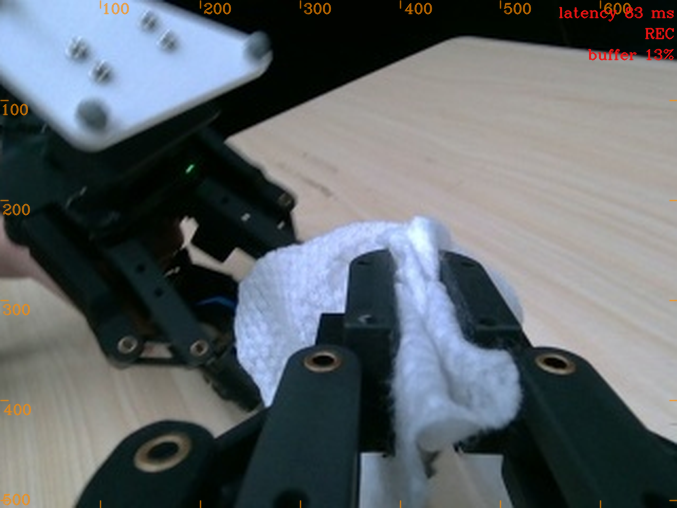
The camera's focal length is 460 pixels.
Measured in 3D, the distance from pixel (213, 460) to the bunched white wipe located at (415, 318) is 44mm.
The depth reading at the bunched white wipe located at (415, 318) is 86mm.
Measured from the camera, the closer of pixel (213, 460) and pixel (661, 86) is pixel (213, 460).
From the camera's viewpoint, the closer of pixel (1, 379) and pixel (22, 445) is pixel (22, 445).
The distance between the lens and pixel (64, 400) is 256mm.
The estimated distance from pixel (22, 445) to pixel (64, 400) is 26mm.
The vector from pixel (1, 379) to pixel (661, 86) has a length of 533mm.
